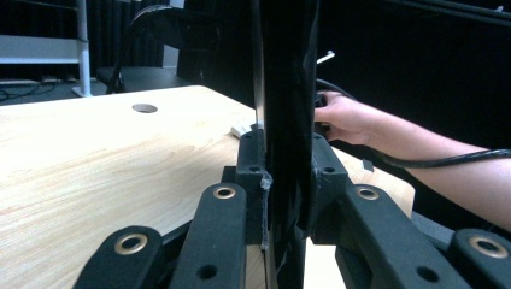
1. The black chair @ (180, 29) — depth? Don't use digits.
one hundred centimetres
